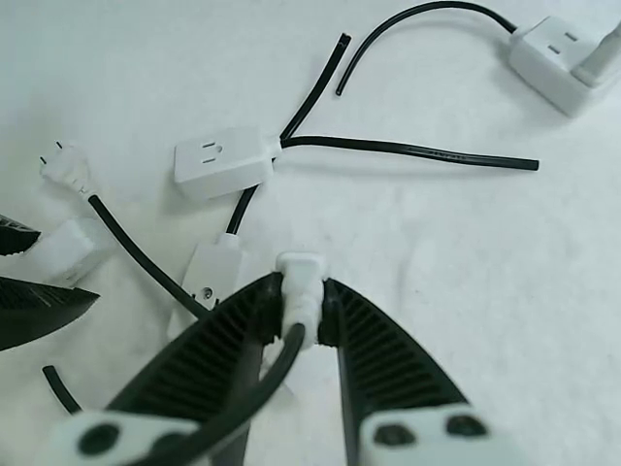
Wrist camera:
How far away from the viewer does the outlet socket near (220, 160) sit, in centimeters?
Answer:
Approximately 22 cm
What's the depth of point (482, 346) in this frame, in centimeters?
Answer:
Approximately 20 cm
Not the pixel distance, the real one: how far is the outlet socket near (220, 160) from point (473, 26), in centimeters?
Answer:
Approximately 17 cm
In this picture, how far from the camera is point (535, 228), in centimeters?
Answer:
Approximately 21 cm
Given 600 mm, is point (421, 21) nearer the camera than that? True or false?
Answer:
True
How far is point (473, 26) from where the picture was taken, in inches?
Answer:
Approximately 10 in
